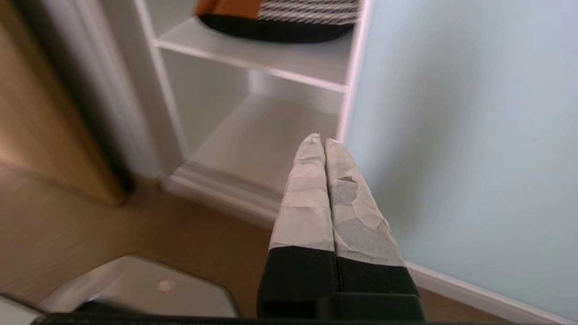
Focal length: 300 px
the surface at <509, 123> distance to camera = 21 inches
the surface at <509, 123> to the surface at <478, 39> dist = 7 inches
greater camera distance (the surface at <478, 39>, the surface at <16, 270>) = the surface at <16, 270>
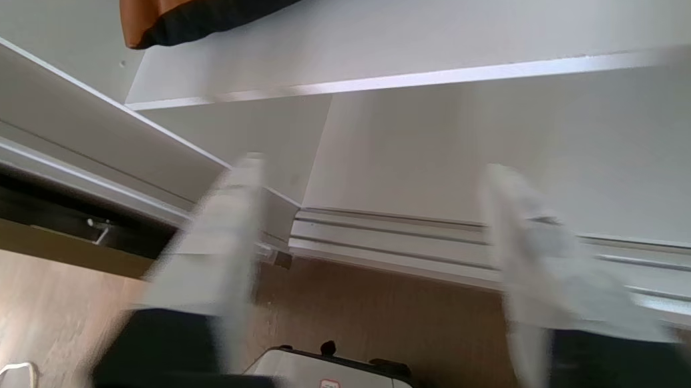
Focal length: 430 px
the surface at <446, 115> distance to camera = 35 inches
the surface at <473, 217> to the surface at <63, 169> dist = 27 inches
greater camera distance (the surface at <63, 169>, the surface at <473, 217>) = the surface at <473, 217>
